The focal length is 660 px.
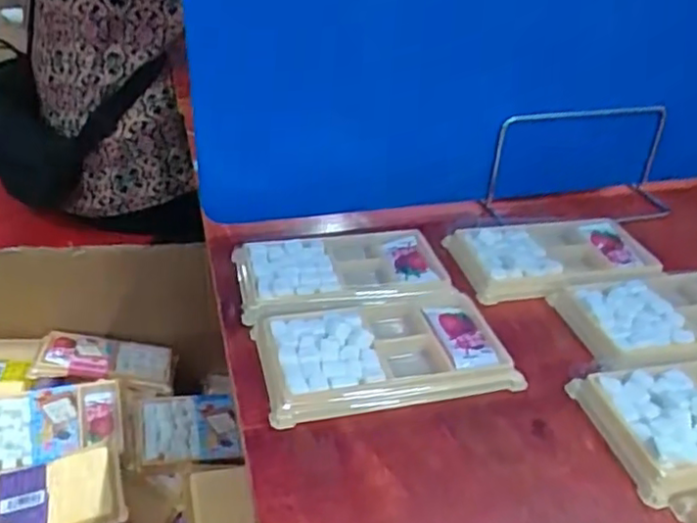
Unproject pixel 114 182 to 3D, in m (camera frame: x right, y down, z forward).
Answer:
(-0.310, -0.104, 0.871)

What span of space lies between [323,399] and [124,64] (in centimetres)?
63.1

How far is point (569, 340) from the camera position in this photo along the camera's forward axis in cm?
40.0

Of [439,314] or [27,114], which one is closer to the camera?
[439,314]

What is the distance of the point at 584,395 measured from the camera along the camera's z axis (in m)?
0.351

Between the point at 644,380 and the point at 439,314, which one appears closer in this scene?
the point at 644,380

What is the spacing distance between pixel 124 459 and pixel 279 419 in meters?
0.337

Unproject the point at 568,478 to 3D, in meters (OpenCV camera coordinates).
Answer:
(0.104, 0.102, 0.312)

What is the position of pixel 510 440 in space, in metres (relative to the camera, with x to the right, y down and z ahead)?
(0.081, 0.089, 0.329)

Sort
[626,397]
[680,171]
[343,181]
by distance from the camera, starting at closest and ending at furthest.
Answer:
[626,397] < [343,181] < [680,171]

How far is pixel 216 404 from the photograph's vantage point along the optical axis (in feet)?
2.129

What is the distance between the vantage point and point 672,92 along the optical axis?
0.534m

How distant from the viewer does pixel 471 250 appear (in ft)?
1.533

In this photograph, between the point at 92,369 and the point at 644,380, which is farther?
the point at 92,369

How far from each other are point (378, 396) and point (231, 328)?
107 millimetres

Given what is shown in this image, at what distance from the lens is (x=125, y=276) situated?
677 millimetres

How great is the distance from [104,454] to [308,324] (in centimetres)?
29.0

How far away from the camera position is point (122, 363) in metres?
0.678

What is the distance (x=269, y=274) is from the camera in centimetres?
42.3

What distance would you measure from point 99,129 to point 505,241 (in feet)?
1.893

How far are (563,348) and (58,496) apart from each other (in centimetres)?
41.7

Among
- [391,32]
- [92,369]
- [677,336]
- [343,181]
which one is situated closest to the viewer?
[391,32]

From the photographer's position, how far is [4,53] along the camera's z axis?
939mm
